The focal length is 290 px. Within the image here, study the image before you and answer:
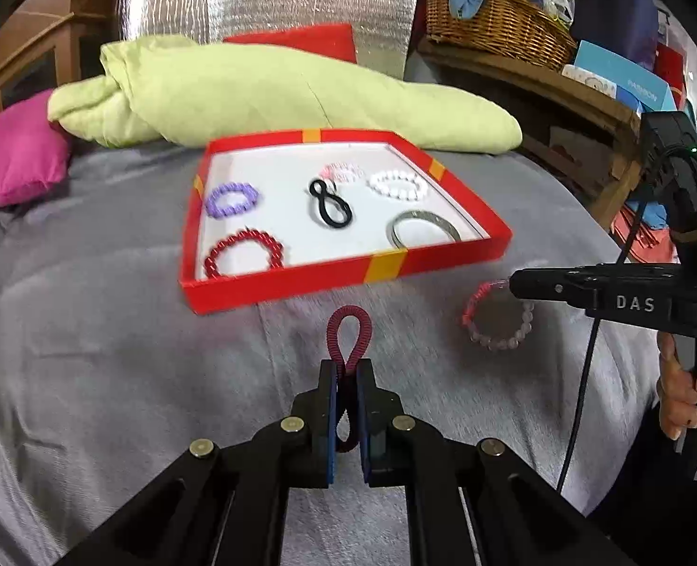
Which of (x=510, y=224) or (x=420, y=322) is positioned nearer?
(x=420, y=322)

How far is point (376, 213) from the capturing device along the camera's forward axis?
267 mm

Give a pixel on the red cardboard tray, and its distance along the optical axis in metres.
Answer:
(332, 283), 0.197 metres

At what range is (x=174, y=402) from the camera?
13.1 cm

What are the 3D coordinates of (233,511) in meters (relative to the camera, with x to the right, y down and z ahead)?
(-0.025, 0.049, 0.044)

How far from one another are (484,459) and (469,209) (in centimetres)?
26.6

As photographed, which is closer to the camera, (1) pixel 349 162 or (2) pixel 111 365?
(2) pixel 111 365

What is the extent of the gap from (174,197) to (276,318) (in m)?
0.218

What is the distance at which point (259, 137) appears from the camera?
0.341 metres

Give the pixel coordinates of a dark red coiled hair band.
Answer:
[350, 335]

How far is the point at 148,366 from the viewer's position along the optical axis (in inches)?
5.61

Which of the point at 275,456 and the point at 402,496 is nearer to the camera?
the point at 275,456

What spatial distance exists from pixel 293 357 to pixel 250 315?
0.043 metres

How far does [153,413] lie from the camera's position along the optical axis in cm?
12.4

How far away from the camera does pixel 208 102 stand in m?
0.304

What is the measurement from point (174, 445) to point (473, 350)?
0.624 ft

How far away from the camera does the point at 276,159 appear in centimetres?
33.6

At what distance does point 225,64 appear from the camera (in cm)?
29.0

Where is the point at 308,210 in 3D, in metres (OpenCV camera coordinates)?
(-0.037, -0.067, 0.260)
